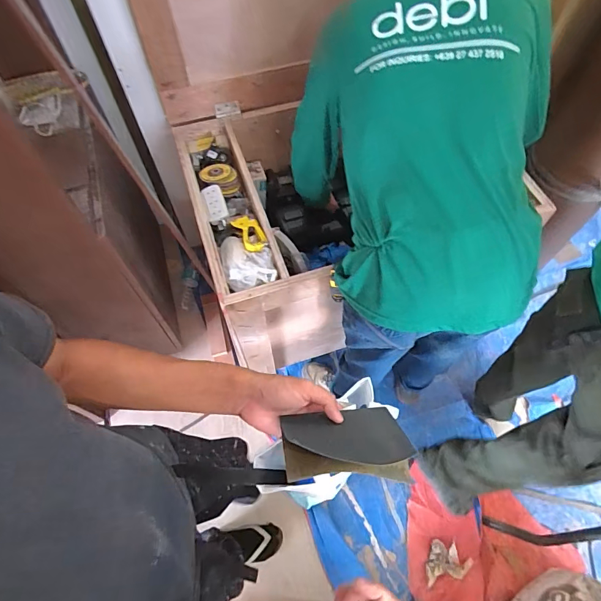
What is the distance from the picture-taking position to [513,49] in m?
0.65

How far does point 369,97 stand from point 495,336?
1.19 m

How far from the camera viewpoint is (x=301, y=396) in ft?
1.57

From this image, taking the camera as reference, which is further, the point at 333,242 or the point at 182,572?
the point at 333,242

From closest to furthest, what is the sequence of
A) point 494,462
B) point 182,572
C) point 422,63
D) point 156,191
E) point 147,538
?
point 147,538 < point 182,572 < point 422,63 < point 494,462 < point 156,191

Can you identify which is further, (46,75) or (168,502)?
(46,75)

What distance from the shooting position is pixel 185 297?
171.2cm

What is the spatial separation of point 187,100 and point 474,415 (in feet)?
4.80

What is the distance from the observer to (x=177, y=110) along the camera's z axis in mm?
1201

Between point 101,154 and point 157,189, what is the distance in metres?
0.24

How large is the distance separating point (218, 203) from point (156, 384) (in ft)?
2.37

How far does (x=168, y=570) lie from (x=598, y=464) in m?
0.95

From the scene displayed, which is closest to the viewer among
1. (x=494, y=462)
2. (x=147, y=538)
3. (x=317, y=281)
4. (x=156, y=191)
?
(x=147, y=538)

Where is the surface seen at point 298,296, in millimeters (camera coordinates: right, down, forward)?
(-5, -10, 1011)

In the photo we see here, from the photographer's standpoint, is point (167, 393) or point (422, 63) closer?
point (167, 393)

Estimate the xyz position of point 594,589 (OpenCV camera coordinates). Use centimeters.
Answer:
(74.0, 72.8, 99.6)

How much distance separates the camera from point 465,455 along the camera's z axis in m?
1.14

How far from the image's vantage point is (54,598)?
26.1cm

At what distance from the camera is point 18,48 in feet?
3.80

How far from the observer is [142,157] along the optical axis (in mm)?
1418

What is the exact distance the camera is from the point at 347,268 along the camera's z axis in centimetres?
78.7

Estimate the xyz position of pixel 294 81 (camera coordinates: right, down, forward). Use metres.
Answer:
(-0.020, -0.696, 1.256)

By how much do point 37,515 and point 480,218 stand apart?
2.218 feet
